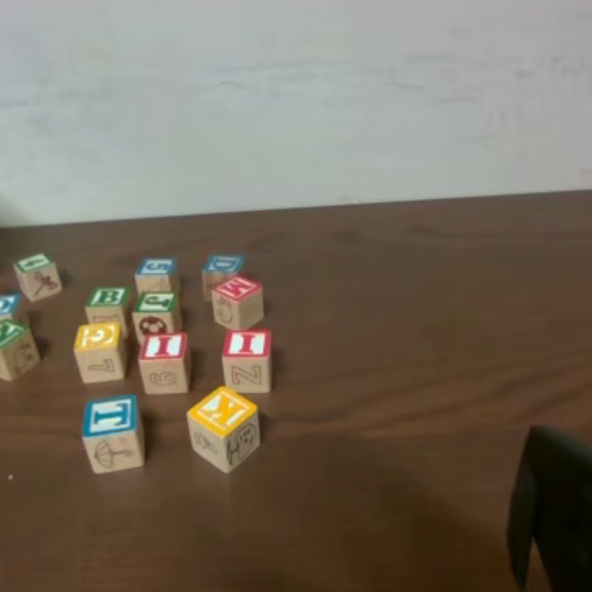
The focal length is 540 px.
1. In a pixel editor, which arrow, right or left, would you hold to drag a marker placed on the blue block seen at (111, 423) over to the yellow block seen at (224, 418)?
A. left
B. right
B
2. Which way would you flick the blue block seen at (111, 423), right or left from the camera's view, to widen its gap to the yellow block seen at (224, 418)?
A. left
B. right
A
